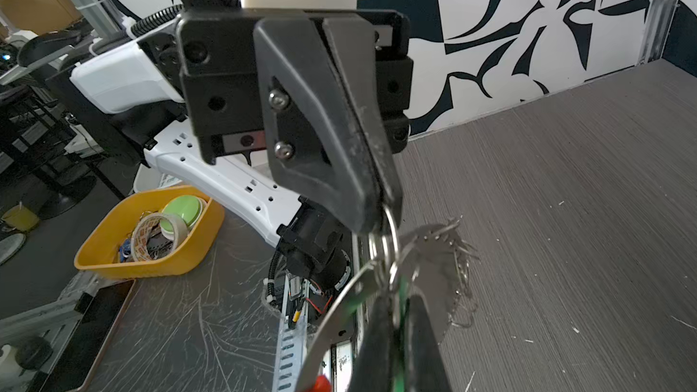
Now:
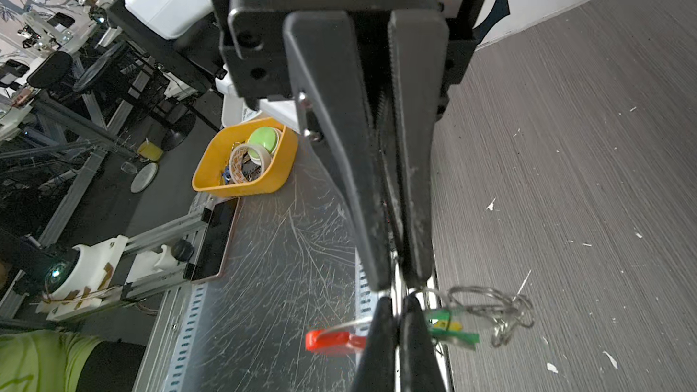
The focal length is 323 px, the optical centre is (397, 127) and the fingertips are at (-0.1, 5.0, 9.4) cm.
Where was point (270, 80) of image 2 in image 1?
[228, 112]
